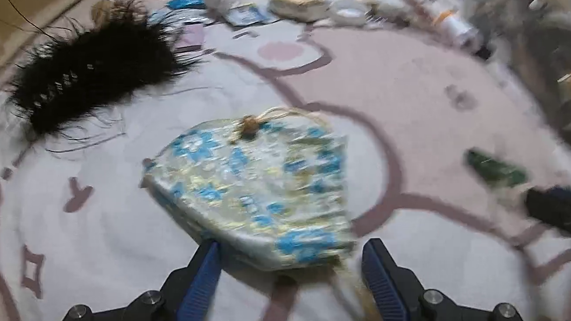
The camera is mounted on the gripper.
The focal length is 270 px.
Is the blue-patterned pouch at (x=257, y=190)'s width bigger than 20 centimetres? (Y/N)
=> N
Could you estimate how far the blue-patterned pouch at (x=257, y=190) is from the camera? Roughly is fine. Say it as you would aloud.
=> Thirteen centimetres
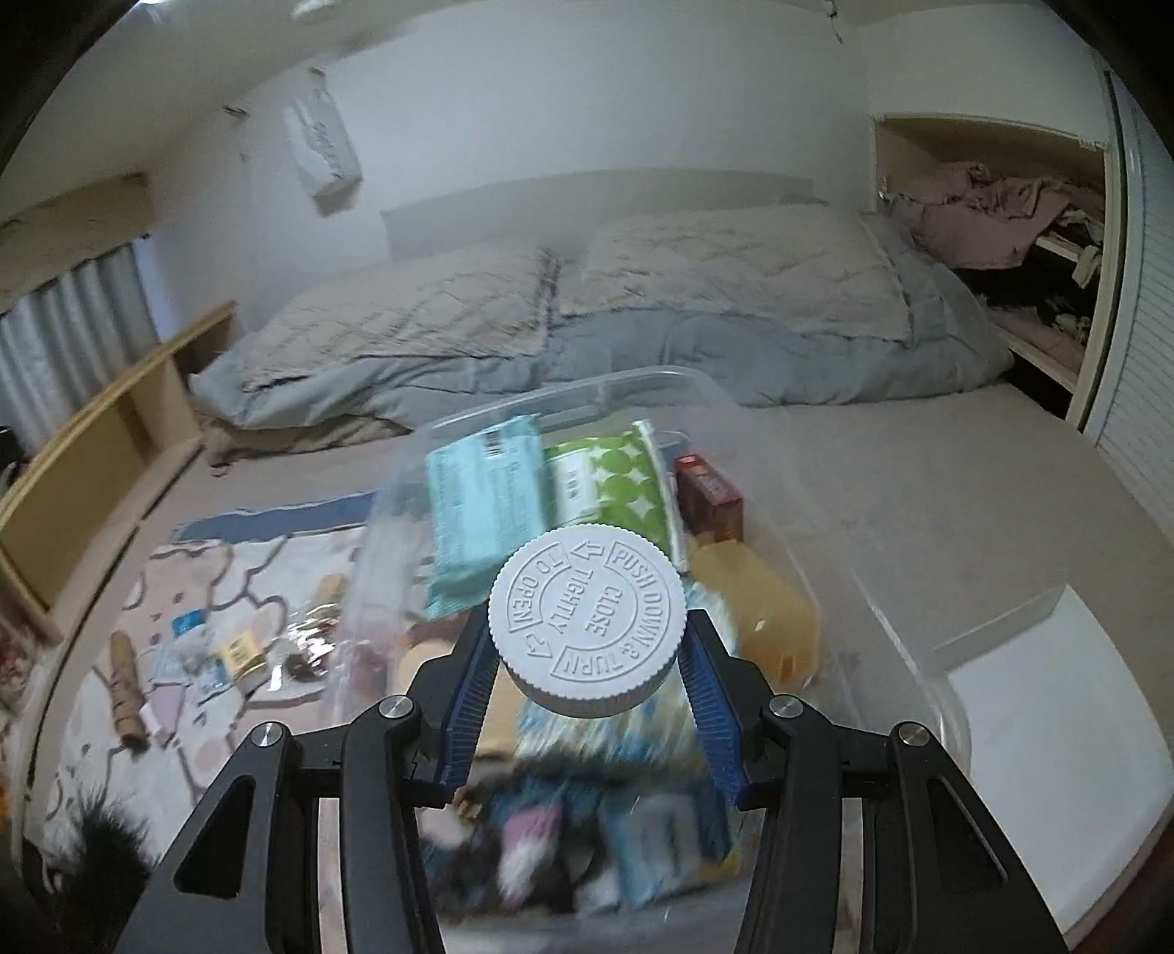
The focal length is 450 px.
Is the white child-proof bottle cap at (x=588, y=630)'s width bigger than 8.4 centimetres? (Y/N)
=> N
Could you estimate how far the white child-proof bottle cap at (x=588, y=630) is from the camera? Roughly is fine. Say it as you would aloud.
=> Ten centimetres
